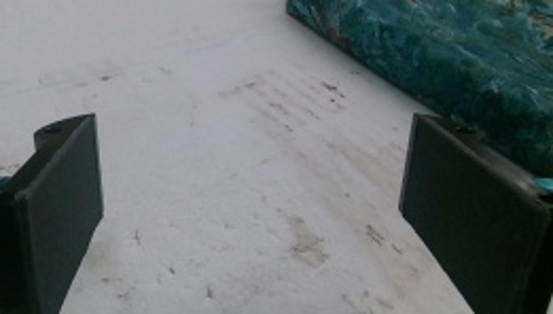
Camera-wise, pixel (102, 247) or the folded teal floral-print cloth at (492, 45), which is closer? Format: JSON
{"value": "pixel (102, 247)"}
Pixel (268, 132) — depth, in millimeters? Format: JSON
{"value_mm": 216}
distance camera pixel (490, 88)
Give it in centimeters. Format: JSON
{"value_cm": 26}
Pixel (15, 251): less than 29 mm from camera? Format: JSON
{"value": false}
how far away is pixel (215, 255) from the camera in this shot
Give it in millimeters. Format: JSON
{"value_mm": 157}
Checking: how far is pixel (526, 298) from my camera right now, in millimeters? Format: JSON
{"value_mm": 79}
